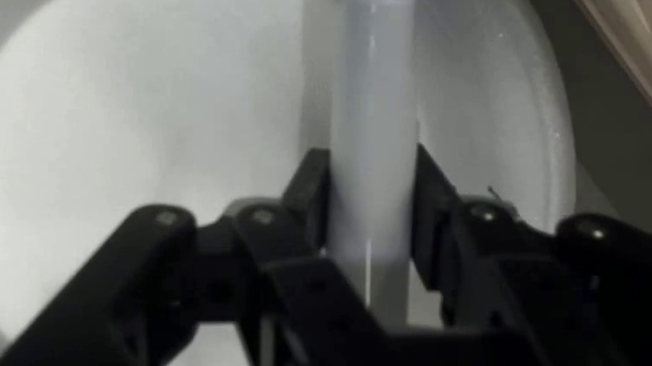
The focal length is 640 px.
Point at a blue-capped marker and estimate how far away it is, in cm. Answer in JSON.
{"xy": [376, 133], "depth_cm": 15.0}
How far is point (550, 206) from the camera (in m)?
0.199
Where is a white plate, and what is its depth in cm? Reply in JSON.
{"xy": [75, 70], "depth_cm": 19.5}
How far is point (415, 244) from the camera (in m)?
0.151
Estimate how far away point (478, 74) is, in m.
0.203
